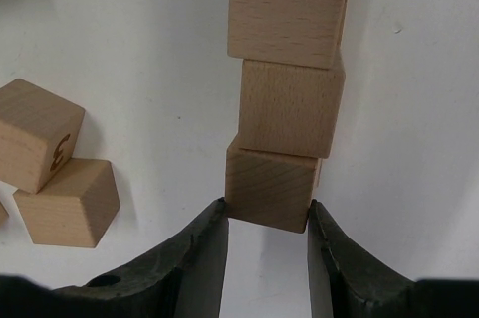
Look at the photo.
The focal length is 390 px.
Turning the picture a quarter turn clockwise, is the plain block at [290, 102] then above or below the blank-faced block at [71, 214]?
below
Tap the blank-faced block at [71, 214] on its side nearest the plain block at [290, 102]. Does it scoot right or left as the camera sees it?
left
